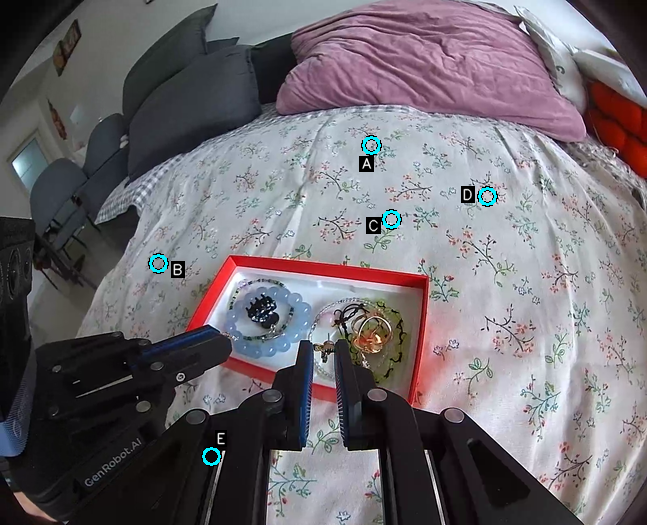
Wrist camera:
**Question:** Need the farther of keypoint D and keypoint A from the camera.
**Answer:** My answer is keypoint A.

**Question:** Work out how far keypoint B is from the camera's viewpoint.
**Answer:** 37.2 cm.

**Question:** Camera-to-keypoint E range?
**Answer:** I'd estimate 5.9 cm.

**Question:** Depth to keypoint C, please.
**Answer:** Maybe 27.2 cm.

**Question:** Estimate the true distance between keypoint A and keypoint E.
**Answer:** About 39.2 cm apart.

